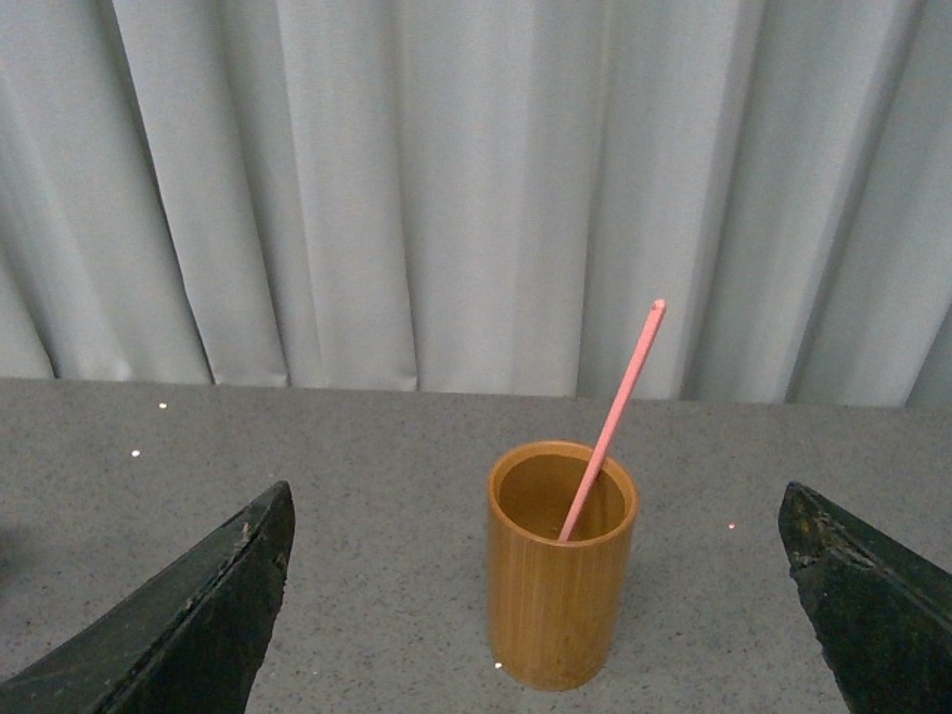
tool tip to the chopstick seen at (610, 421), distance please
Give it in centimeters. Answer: 24.1 cm
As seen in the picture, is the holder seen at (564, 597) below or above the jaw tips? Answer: below
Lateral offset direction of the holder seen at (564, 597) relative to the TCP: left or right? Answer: right
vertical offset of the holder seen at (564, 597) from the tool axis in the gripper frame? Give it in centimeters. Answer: down 19.2 cm
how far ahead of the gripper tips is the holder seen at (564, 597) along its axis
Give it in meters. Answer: 0.132 m
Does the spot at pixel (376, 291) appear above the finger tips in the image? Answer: yes
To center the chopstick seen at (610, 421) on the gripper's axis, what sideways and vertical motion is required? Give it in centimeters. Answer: right 6.6 cm / down 12.4 cm
